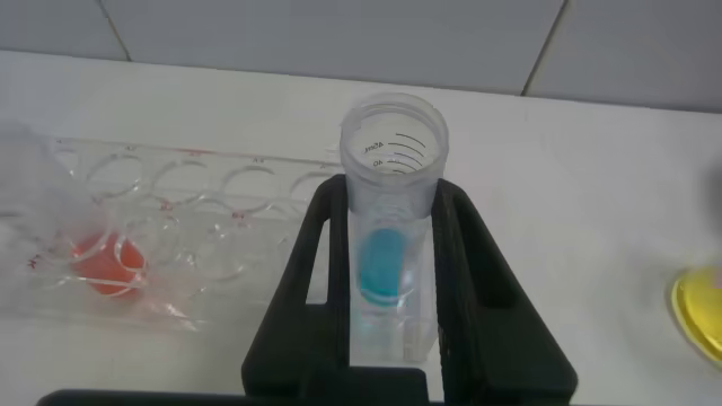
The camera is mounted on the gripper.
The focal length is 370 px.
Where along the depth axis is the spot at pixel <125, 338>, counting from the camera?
roughly 212 millimeters
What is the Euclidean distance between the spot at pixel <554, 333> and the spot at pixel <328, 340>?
roughly 198 millimeters
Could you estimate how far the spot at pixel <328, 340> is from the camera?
roughly 74 millimeters
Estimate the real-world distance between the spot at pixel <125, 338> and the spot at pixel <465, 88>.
roughly 343 millimeters
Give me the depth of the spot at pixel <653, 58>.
roughly 314 millimeters
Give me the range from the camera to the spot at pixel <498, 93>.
roughly 359 millimeters
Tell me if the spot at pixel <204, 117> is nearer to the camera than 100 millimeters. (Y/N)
N
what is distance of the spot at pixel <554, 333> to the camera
roughly 220 millimeters
